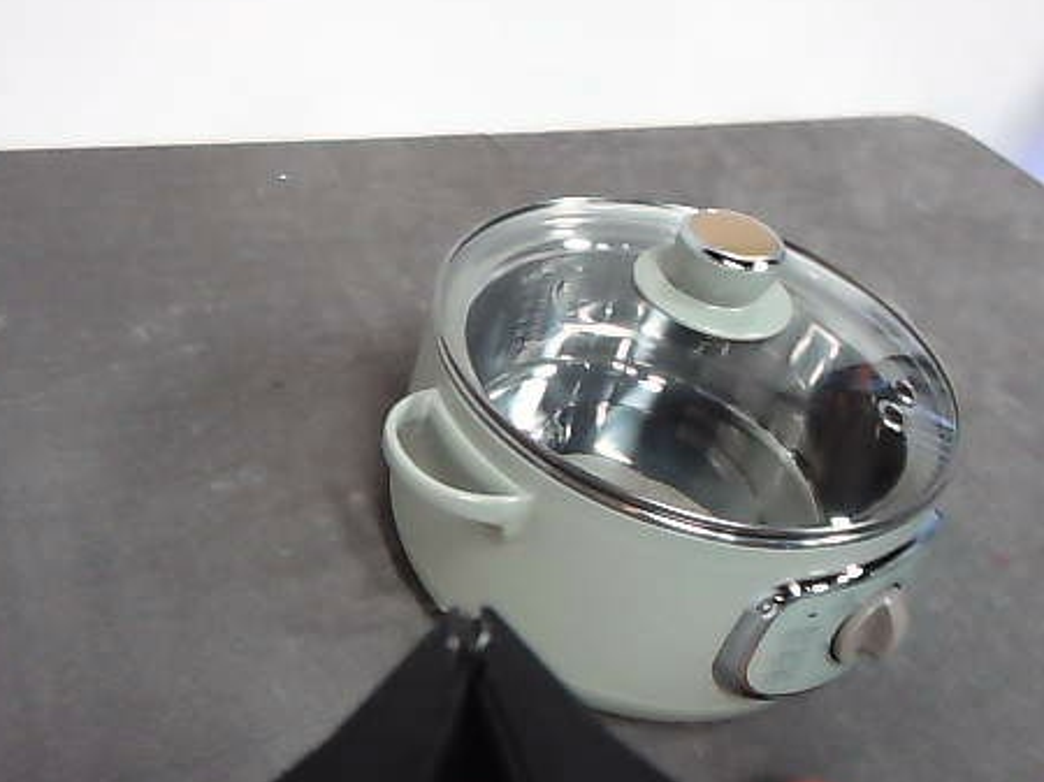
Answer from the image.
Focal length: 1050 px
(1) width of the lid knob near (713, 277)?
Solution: About 5.8cm across.
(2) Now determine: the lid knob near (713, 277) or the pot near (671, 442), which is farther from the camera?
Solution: That's the pot.
